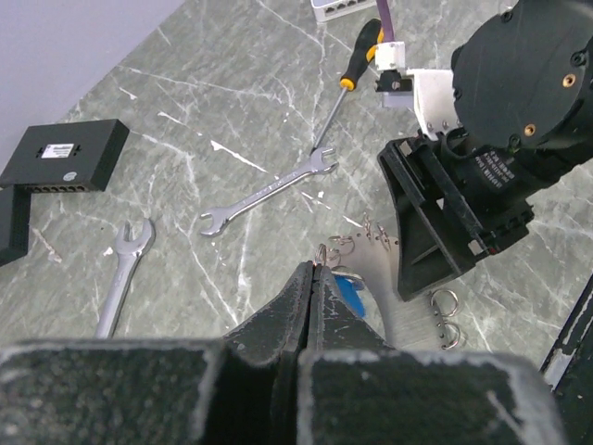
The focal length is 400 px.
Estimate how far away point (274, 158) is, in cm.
46.8
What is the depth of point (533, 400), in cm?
3.1
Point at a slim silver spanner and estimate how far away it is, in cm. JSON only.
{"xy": [315, 166], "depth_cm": 44.2}
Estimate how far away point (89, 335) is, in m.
0.42
